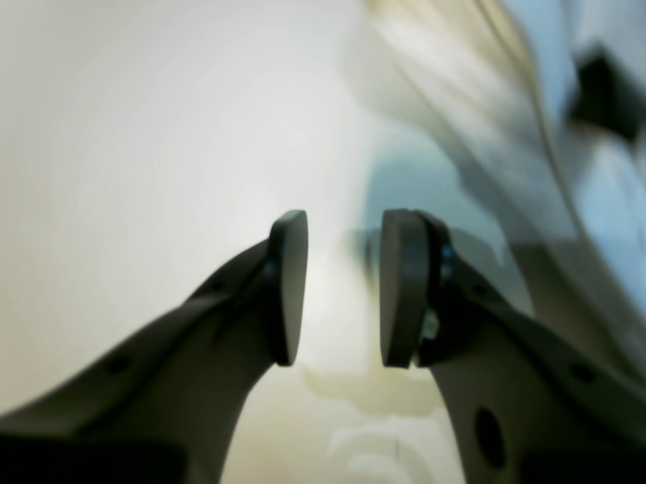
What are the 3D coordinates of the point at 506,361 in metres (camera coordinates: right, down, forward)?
(0.035, 0.023, 0.066)

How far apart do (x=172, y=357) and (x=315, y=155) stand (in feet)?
0.41

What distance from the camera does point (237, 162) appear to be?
183 millimetres

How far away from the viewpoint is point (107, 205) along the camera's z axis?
203 mm

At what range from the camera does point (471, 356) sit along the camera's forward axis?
0.255 feet

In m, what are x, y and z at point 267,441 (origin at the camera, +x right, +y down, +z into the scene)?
(-0.031, 0.115, 0.213)

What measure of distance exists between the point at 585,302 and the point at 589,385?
13.4 cm

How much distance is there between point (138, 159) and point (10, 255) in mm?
100

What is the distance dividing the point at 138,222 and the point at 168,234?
0.056 ft

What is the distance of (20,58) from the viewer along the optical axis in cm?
18.6

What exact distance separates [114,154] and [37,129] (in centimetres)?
4.0

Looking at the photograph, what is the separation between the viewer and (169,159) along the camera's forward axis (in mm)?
189

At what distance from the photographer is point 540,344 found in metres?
0.06

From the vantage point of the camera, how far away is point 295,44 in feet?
0.53

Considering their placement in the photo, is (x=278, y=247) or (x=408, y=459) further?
(x=408, y=459)

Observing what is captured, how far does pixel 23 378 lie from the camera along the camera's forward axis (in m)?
0.24

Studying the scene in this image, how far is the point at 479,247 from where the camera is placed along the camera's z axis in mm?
168

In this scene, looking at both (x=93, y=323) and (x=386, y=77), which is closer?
(x=386, y=77)

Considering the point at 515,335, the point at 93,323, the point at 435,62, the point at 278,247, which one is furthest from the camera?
the point at 93,323

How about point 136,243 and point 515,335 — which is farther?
point 136,243

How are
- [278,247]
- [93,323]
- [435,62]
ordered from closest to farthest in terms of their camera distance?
[278,247]
[435,62]
[93,323]

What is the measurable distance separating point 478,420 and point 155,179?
18.0 centimetres

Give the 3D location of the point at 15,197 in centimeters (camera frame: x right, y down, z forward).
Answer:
(-16.2, -2.4, 20.9)
